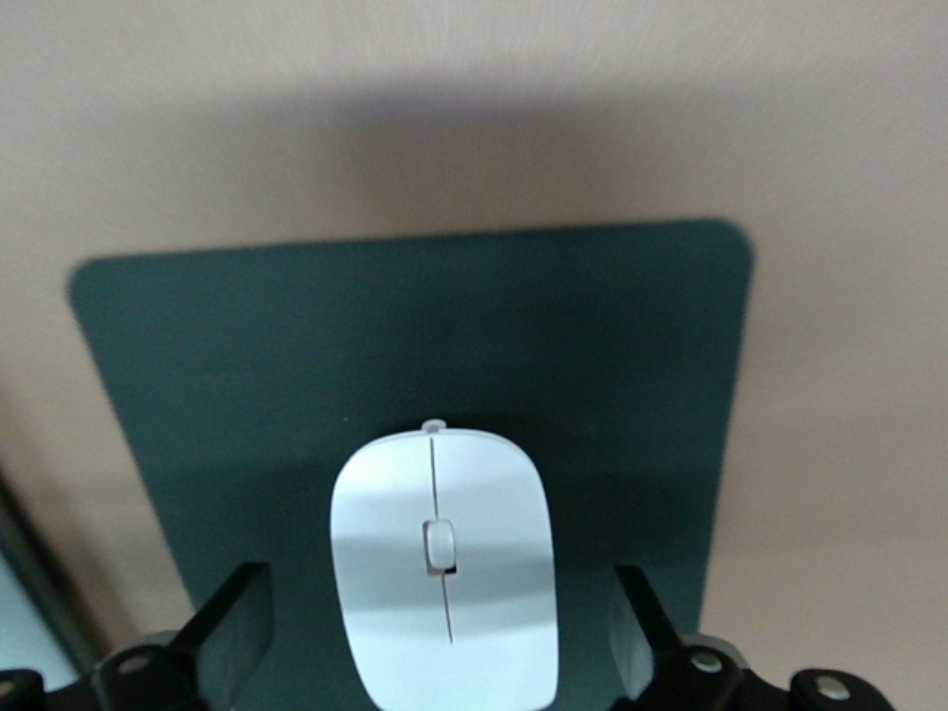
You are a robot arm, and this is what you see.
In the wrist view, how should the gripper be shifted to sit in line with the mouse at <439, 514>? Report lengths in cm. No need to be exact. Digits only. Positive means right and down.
[+0, -2]
